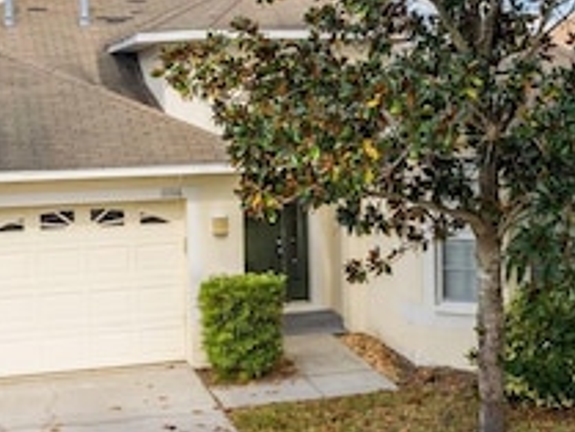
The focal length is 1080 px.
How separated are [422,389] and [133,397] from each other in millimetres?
3010

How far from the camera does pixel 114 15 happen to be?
1804cm

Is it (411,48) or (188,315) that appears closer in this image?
(411,48)

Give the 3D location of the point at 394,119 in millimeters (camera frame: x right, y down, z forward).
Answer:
(715, -637, 7093)

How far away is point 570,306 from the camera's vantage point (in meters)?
9.02

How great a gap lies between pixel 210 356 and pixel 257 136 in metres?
5.01

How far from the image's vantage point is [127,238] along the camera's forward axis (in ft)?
40.3

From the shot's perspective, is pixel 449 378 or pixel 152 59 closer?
pixel 449 378

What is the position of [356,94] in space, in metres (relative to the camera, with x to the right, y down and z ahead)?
(0.46, -0.81, 7.17)

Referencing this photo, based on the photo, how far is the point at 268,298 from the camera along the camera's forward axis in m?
11.9

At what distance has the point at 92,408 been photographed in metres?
10.9

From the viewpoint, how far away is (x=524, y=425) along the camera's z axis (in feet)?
32.1

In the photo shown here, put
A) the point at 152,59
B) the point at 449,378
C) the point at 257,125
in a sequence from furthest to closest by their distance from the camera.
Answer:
the point at 152,59
the point at 449,378
the point at 257,125

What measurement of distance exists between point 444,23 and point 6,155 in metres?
5.73

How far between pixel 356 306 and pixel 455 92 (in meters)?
7.28

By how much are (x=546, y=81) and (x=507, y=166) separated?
0.74 m

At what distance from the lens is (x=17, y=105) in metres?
12.7

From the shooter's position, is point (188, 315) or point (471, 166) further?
point (188, 315)

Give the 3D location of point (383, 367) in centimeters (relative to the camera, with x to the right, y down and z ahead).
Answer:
(112, 174, 1231)

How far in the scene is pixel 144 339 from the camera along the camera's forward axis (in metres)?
12.5

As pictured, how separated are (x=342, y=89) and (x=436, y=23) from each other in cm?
115

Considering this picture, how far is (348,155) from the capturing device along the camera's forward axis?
6942 mm

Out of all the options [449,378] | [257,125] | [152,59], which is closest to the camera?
[257,125]
